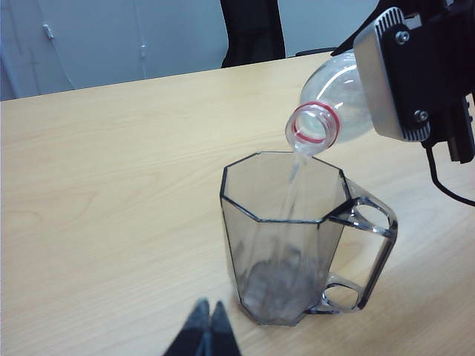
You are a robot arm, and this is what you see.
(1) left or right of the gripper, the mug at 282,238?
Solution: right
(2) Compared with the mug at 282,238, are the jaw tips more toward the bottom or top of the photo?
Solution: bottom
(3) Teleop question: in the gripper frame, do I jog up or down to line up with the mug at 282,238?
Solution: down
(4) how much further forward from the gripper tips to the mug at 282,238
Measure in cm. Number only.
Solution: 8.2
